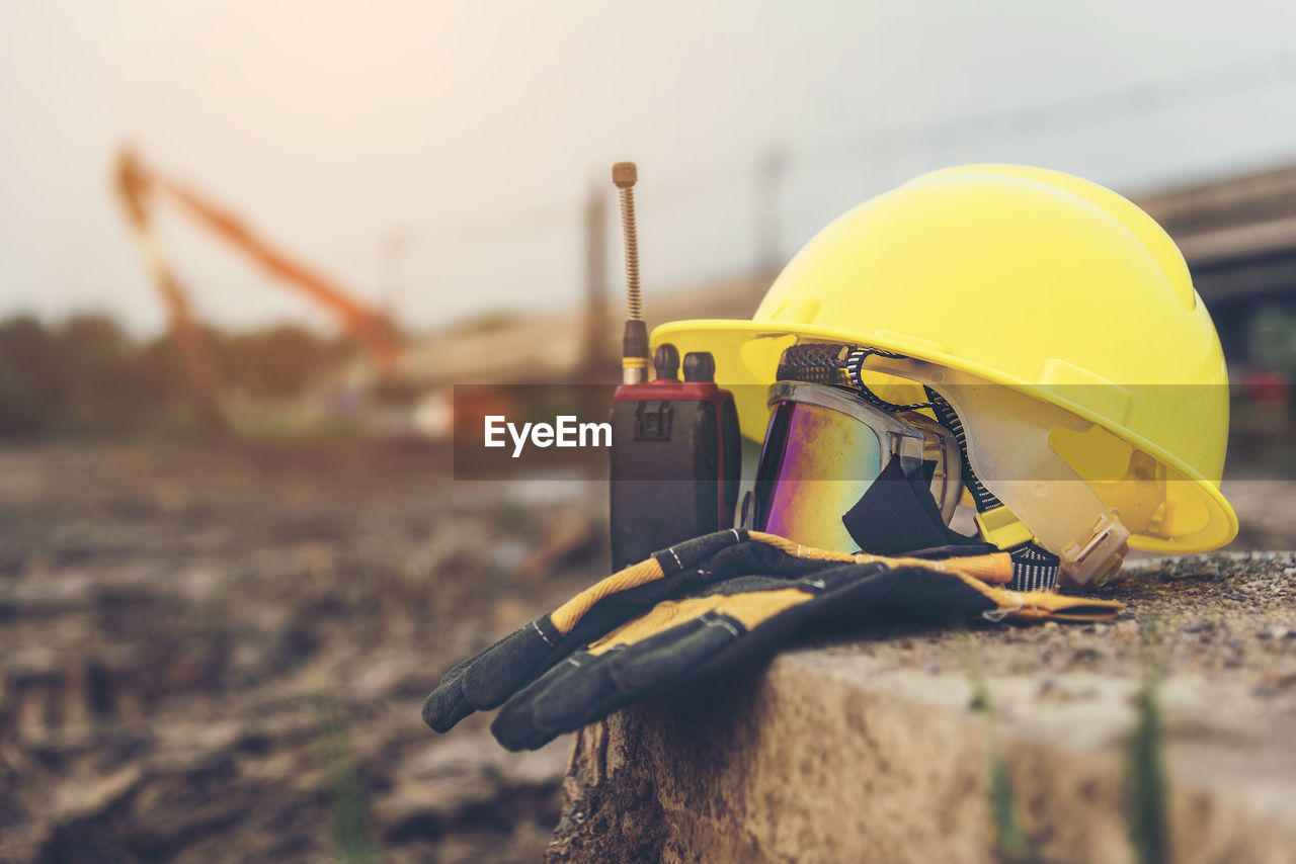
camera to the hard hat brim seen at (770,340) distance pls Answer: 58.7 centimeters
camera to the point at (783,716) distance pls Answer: 39.1 centimeters
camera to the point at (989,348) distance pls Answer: 49.7 centimeters
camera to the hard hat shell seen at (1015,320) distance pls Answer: 50.0 centimeters
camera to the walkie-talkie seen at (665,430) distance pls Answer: 50.9 centimeters
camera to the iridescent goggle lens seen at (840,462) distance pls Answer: 50.8 centimeters
